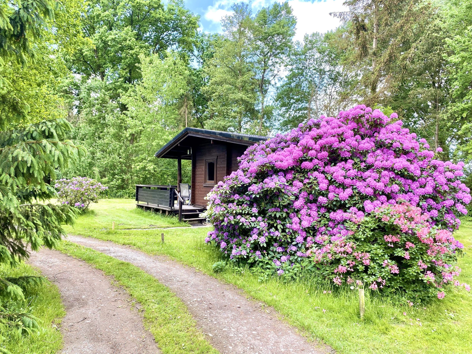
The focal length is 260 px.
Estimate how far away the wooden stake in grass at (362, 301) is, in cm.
353.7
